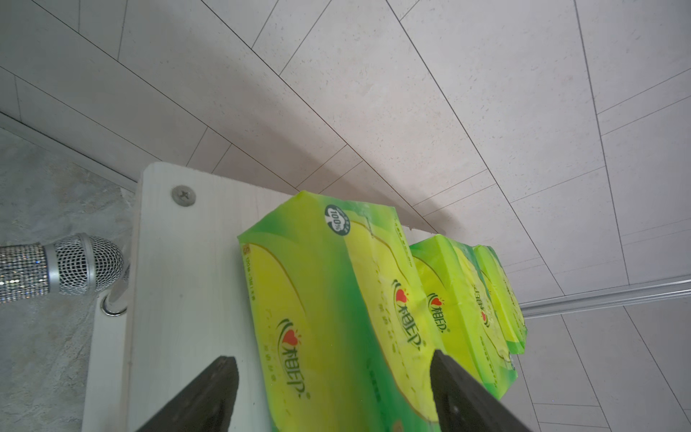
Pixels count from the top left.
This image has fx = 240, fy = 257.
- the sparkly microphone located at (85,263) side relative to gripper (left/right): Left.
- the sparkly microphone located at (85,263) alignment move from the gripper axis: Left 211 millimeters; down 30 millimeters.
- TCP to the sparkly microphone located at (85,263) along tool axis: 104 millimeters.
